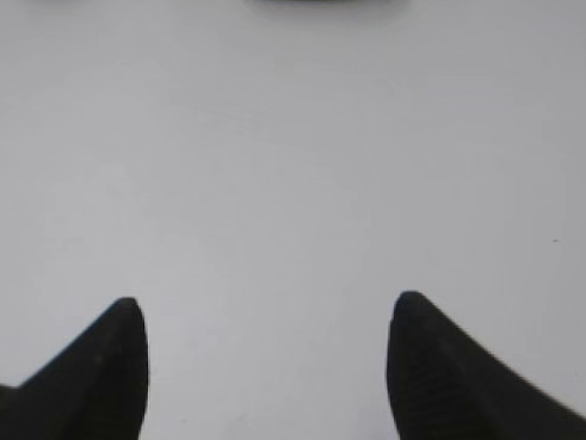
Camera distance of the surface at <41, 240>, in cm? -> 38.3 cm
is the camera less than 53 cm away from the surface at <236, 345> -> yes
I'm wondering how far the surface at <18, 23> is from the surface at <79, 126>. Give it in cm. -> 13.5 cm
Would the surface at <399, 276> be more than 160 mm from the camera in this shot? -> yes
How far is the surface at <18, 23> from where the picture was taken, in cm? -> 49.2 cm
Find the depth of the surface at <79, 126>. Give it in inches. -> 17.1 in
